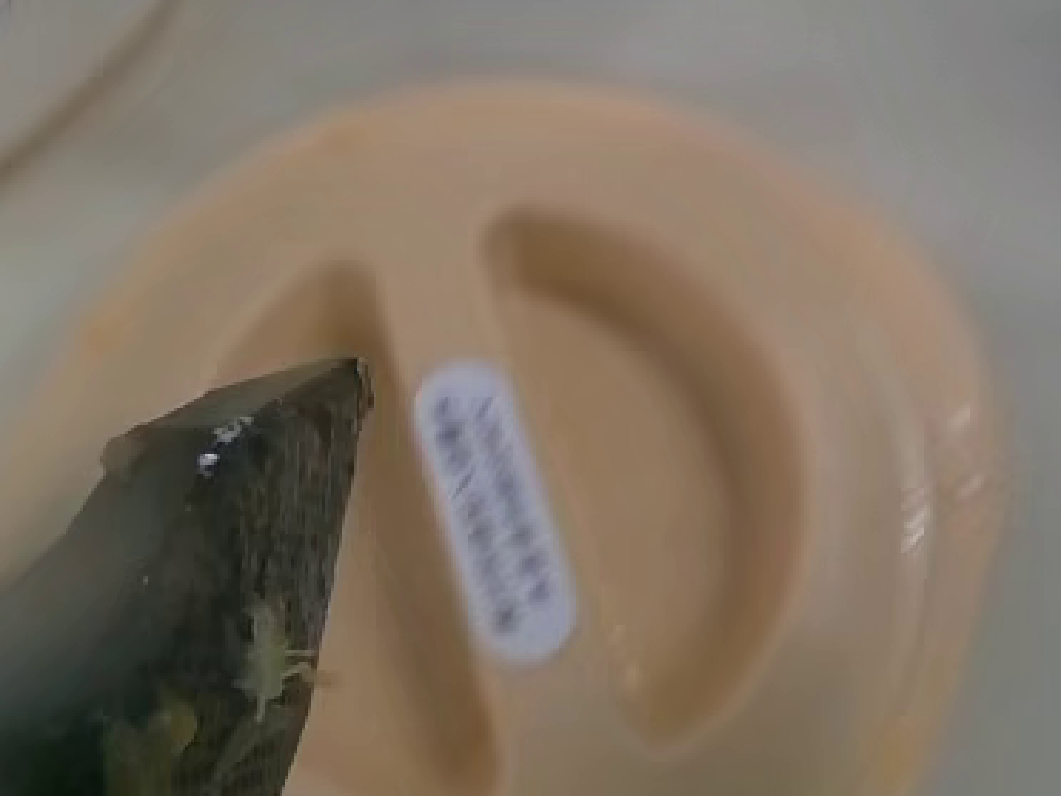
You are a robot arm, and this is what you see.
What's your best estimate of how long the white sticker seen at (469, 426) is? Answer in a sentence.
Answer:
I'd guess 0.040 meters.
How wide does the white sticker seen at (469, 426) measure? Tell me briefly.
Answer:
About 0.013 meters across.
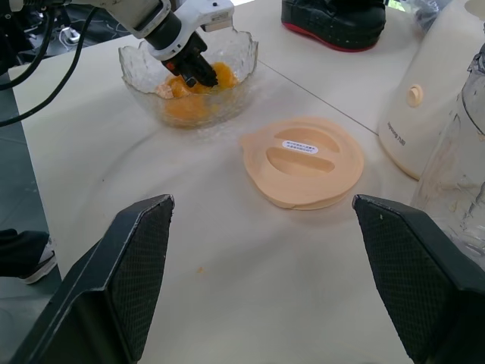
How wide does the cream round lid seen at (304, 162) measure? Tell me briefly.
Answer:
About 0.127 meters across.
